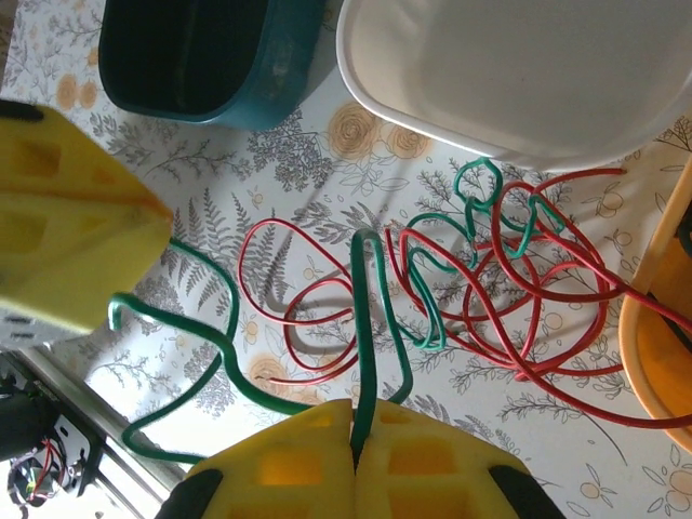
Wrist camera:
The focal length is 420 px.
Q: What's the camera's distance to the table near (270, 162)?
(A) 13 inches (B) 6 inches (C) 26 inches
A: (A)
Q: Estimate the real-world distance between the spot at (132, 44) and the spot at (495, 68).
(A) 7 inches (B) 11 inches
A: (B)
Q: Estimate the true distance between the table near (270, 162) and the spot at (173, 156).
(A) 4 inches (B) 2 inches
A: (A)
